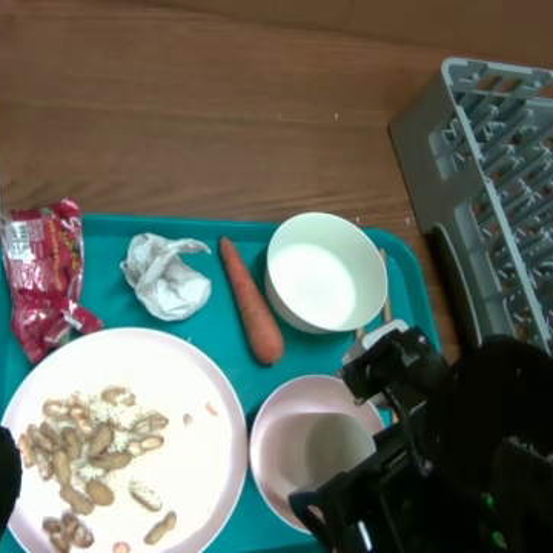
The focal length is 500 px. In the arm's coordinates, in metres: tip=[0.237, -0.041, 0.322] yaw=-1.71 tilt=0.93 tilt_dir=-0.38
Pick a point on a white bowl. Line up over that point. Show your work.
White bowl: pixel (326, 268)
Spot straight below the gripper: (128, 492)
Offset right in the picture ≈ 0.163 m
Offset up in the picture ≈ 0.202 m
Picture right, in the arm's axes = (cos(yaw), sin(yaw)) = (cos(-1.71), sin(-1.71)) = (-0.139, -0.990)
Picture up, in the arm's axes = (-sin(yaw), cos(yaw)) = (0.990, -0.139)
Move = offset right * picture right + offset up * picture up = 0.163 * (-0.139, -0.990) + 0.202 * (0.990, -0.139) = (0.177, -0.189) m
Goal = tip + move = (0.237, -0.041) + (0.177, -0.189) = (0.414, -0.230) m
Length of the move = sqrt(0.177^2 + (-0.189)^2) = 0.259 m
Lined up before the move (within 0.02 m)? 0.259 >= 0.02, so no
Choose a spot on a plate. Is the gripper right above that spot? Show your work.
Plate: pixel (142, 360)
Spot straight below the gripper: (128, 492)
Offset right in the picture ≈ 0.000 m
Offset up in the picture ≈ 0.101 m
Picture right, in the arm's axes = (cos(yaw), sin(yaw)) = (cos(-1.71), sin(-1.71)) = (-0.139, -0.990)
Picture up, in the arm's axes = (-sin(yaw), cos(yaw)) = (0.990, -0.139)
Move = offset right * picture right + offset up * picture up = 0.000 * (-0.139, -0.990) + 0.101 * (0.990, -0.139) = (0.100, -0.014) m
Goal = tip + move = (0.237, -0.041) + (0.100, -0.014) = (0.337, -0.055) m
Length of the move = sqrt(0.100^2 + (-0.014)^2) = 0.101 m
Lined up (within 0.02 m)? 0.101 >= 0.02, so no
